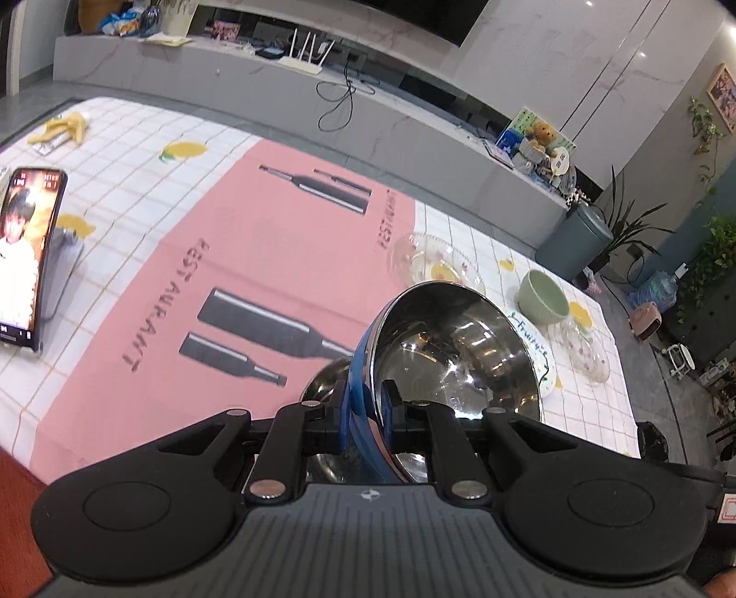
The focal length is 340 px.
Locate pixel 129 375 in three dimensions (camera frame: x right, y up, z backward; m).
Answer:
(-0.198, -0.056, -0.230)

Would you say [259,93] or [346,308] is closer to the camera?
[346,308]

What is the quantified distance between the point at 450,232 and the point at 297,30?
4.545 feet

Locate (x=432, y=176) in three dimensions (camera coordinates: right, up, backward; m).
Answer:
(0.294, 0.607, -1.493)

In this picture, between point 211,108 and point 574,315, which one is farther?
point 211,108

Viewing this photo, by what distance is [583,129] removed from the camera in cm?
137.8

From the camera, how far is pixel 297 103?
4.184ft

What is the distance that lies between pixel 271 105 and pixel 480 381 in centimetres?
151.5

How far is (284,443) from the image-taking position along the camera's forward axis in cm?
7.9

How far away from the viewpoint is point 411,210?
0.559 metres

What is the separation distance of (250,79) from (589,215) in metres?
1.673

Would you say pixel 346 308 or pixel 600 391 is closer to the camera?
pixel 346 308

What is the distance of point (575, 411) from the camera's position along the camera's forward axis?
0.429 m

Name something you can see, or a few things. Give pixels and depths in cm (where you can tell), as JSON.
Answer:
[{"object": "banana peel", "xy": [65, 129]}, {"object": "stand", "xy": [57, 272]}, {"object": "pink mat", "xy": [258, 276], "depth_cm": 34.7}, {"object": "grey TV bench", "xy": [276, 92], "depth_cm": 123.8}]

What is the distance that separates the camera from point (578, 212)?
4.552 feet

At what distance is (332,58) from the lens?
1289 millimetres

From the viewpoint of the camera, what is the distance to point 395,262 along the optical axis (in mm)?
453

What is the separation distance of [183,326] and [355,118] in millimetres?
1337
